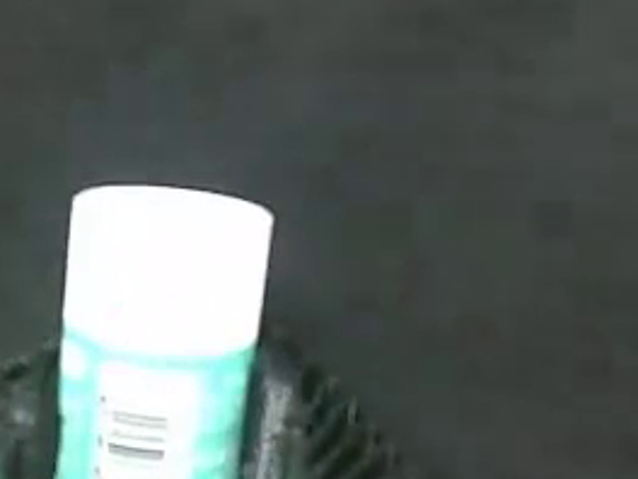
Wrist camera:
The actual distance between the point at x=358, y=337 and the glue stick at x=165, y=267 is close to 4 centimeters.
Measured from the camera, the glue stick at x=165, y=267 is 12 centimeters away.
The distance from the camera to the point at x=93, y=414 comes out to 13 centimeters.
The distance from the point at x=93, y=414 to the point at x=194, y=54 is 5 centimeters.
